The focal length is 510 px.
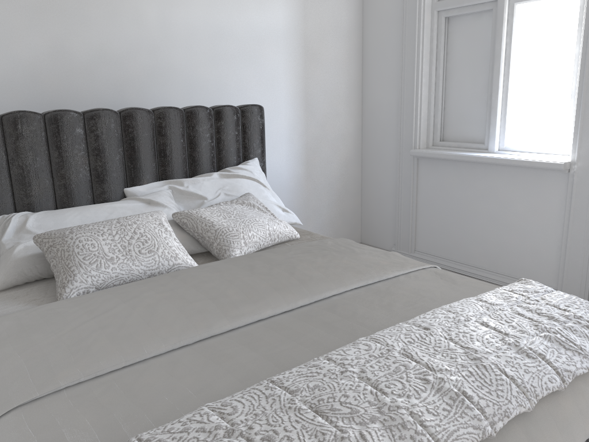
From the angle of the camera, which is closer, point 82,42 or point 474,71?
point 82,42

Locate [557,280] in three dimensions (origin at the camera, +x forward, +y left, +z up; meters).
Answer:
(3.00, -1.54, -0.36)

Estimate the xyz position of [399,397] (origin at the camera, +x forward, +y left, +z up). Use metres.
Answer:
(1.02, -0.21, -0.36)

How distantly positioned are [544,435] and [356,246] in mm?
1205

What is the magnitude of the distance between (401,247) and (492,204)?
2.81 ft

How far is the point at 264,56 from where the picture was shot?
3.44 meters

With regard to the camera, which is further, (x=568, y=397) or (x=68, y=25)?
(x=68, y=25)

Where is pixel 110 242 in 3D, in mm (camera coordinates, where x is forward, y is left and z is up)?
(1885, 681, -84)

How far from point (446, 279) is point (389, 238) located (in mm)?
2200

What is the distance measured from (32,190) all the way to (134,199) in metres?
0.43

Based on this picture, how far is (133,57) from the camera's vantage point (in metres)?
2.92

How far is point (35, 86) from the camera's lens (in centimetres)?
265

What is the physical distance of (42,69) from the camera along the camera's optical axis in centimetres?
266

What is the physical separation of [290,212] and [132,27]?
1.39m

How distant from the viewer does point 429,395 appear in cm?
104

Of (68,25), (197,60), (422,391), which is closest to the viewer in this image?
(422,391)

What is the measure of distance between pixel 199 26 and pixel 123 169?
1153 mm

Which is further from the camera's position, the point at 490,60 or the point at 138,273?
the point at 490,60

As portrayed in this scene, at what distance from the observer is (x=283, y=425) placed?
94 cm

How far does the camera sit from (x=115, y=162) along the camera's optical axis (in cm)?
246

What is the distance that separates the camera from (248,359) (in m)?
1.28

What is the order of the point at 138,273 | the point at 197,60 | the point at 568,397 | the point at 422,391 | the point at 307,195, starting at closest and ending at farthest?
the point at 422,391
the point at 568,397
the point at 138,273
the point at 197,60
the point at 307,195

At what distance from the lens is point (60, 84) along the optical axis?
2723 mm
